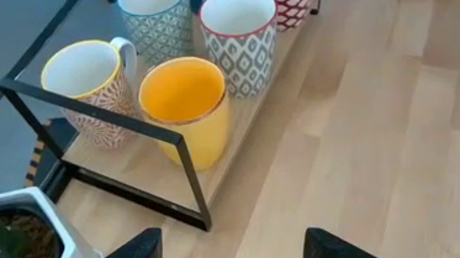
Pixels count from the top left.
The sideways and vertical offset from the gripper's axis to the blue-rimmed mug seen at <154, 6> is 5.9cm left and 8.0cm up.
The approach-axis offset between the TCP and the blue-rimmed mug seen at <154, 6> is 41.8cm.
